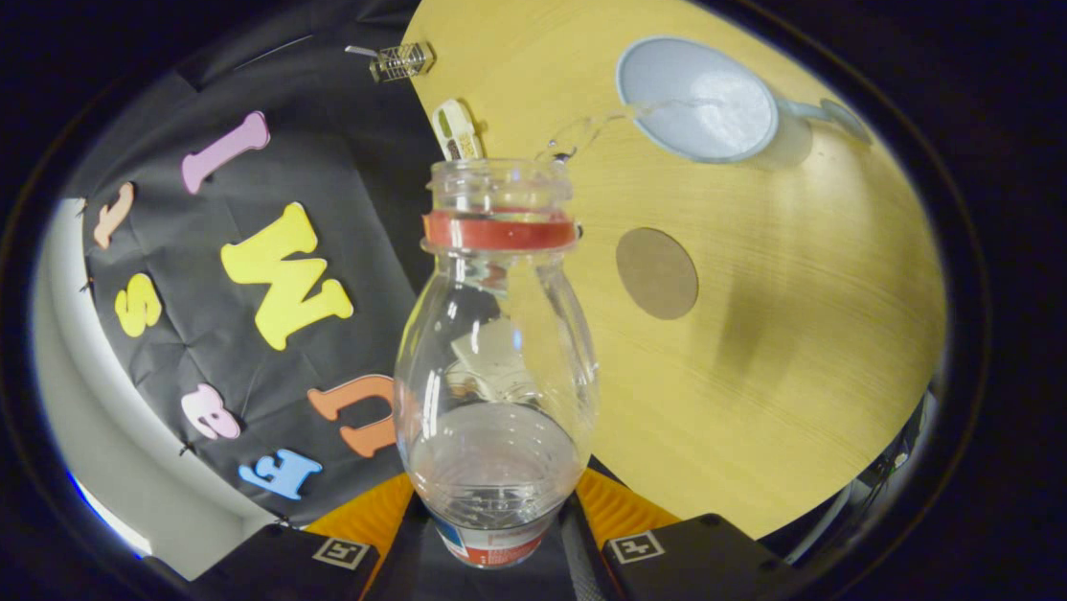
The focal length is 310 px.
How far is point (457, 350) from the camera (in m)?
0.07
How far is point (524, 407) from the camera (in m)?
0.07
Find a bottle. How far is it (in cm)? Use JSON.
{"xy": [494, 367], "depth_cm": 7.2}
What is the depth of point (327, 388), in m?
0.75
